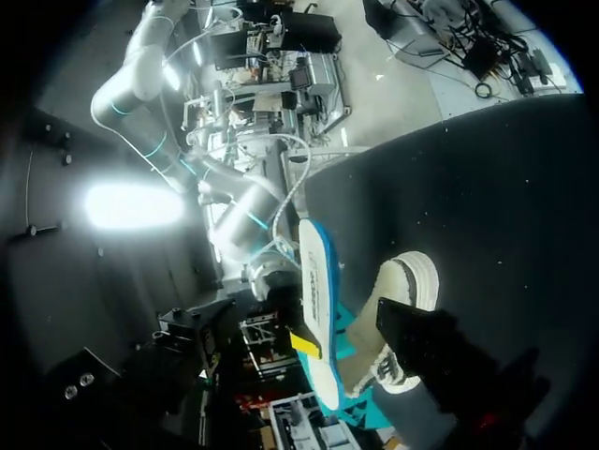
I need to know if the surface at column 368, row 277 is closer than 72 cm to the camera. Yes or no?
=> Yes
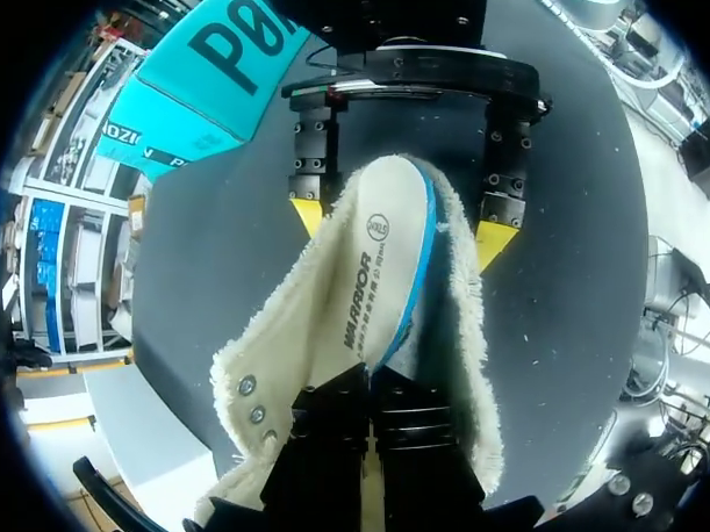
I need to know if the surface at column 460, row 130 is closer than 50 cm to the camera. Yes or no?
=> Yes
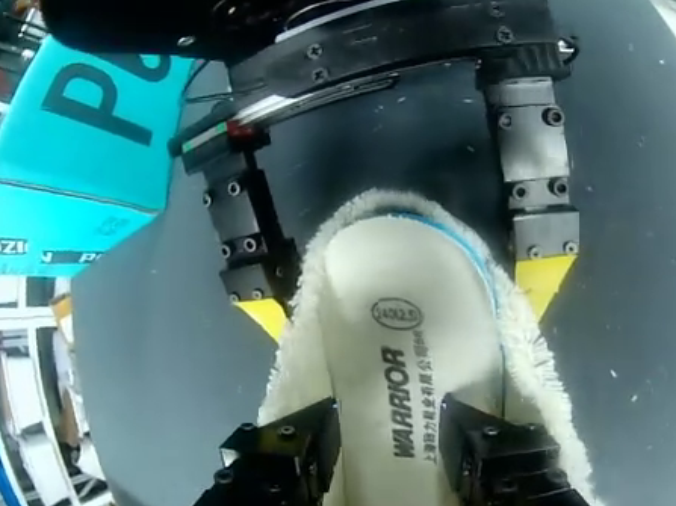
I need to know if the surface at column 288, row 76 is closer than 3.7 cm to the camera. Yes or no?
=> No
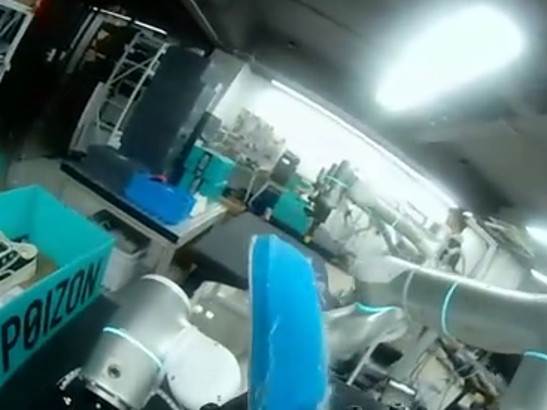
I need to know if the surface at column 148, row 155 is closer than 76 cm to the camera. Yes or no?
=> No
